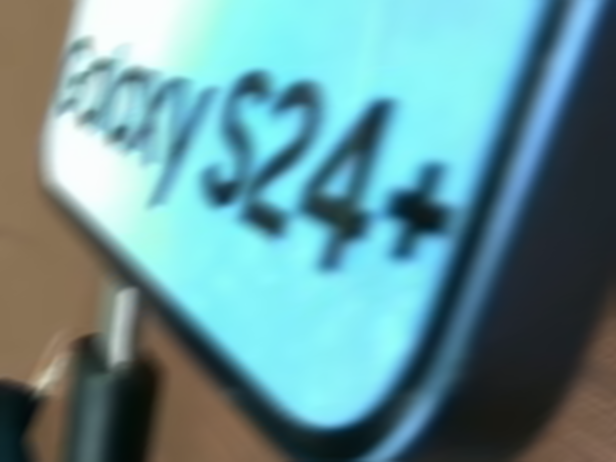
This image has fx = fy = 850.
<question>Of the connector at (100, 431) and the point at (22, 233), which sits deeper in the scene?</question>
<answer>The point at (22, 233)</answer>
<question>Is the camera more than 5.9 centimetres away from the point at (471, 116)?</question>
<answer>No</answer>
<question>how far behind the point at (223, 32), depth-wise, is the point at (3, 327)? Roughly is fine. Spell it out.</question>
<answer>Eighty centimetres</answer>
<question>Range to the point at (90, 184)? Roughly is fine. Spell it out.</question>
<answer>Eight centimetres</answer>
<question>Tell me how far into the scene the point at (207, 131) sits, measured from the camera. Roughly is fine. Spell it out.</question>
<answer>Six centimetres</answer>
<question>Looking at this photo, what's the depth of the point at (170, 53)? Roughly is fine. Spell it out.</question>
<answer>Seven centimetres</answer>
